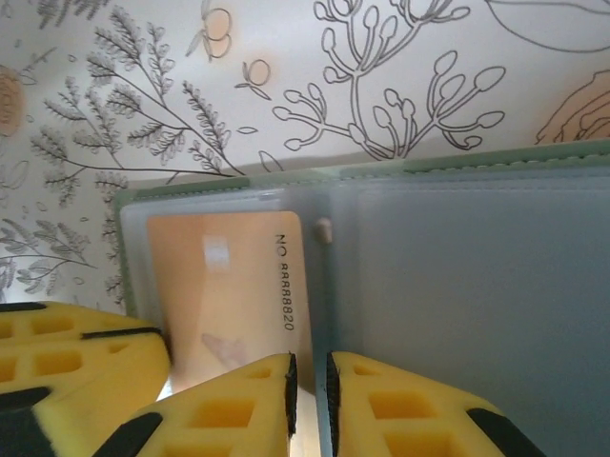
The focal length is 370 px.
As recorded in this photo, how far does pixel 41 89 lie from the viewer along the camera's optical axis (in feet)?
0.484

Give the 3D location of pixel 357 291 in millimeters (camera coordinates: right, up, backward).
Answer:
(12, -16, -93)

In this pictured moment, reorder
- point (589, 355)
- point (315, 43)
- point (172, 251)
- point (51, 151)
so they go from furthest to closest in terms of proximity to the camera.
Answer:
point (51, 151)
point (172, 251)
point (315, 43)
point (589, 355)

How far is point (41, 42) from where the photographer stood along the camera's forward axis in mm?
143

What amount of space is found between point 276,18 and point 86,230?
0.110 m

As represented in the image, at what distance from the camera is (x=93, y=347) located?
0.329 feet

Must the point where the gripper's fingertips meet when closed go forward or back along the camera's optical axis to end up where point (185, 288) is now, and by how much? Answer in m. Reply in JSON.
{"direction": "forward", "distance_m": 0.020}

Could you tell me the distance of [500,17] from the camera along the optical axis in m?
0.075

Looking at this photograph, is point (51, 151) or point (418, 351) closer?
point (418, 351)

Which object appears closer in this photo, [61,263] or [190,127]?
[190,127]

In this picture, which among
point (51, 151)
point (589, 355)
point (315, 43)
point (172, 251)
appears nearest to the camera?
point (589, 355)

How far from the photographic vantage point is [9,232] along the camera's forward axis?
17.5 centimetres

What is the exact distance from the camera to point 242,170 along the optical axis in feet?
0.358

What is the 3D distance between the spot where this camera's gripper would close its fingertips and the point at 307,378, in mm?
8

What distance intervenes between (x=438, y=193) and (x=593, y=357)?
0.141 ft

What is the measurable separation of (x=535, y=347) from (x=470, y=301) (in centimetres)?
1.5

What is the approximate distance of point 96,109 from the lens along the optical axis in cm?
13.4

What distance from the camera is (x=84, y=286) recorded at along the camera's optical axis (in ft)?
0.501

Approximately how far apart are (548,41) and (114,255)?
0.482 ft

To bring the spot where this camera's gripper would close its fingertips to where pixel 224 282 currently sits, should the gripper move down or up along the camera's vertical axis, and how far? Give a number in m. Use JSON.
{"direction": "up", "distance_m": 0.020}

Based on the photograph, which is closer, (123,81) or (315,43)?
(315,43)

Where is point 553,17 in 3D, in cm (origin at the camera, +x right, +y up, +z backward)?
(4.8, 4.1, -7.1)

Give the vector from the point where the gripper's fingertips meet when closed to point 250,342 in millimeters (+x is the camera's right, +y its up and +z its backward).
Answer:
(-17, 4, -11)

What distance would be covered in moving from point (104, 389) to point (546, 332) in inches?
3.98

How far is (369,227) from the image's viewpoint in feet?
0.291

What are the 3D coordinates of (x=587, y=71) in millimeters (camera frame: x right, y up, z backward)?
(53, 30, -70)

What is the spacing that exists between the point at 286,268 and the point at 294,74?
51mm
